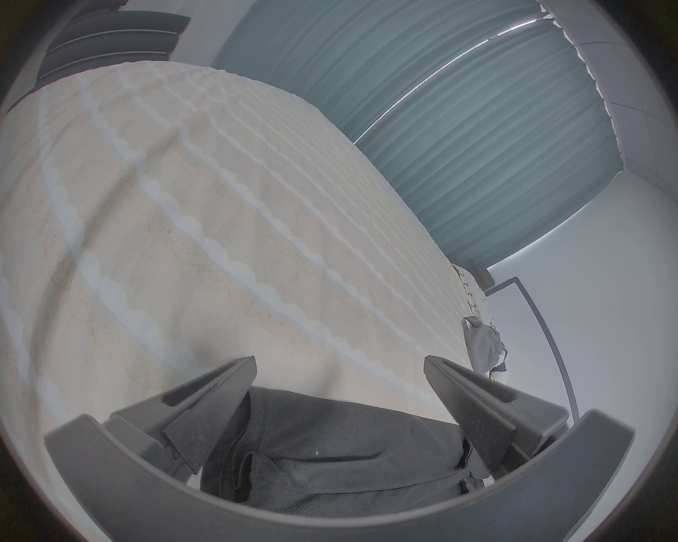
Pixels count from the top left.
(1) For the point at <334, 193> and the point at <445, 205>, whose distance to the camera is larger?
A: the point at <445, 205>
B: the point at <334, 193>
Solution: A: the point at <445, 205>
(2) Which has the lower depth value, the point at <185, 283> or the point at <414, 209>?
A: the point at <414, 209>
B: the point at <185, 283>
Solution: B: the point at <185, 283>
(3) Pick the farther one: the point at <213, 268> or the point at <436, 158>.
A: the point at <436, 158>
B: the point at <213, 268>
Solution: A: the point at <436, 158>
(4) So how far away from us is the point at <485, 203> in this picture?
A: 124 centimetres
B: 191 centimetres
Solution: A: 124 centimetres
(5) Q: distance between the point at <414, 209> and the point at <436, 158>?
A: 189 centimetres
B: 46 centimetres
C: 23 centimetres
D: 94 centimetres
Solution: B: 46 centimetres
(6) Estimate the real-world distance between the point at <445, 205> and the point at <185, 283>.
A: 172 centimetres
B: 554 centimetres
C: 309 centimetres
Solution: A: 172 centimetres
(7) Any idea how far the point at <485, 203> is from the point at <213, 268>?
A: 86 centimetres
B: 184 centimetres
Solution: B: 184 centimetres
